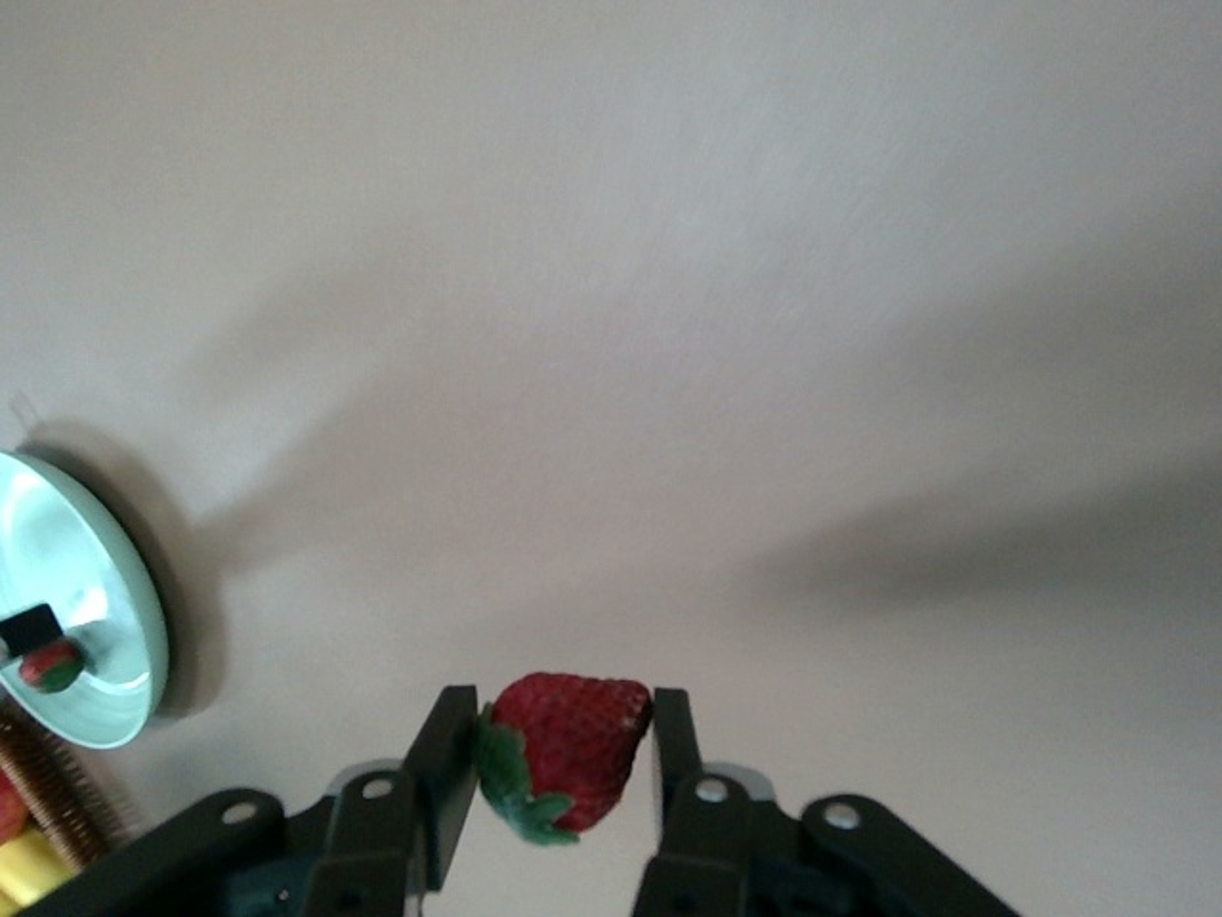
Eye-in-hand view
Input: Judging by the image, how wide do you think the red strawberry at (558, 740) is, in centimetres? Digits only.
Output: 2.9
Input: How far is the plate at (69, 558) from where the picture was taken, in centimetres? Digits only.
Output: 46.5
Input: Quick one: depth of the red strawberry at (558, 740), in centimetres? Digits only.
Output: 13.3
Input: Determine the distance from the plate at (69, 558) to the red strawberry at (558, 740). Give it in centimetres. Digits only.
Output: 47.2
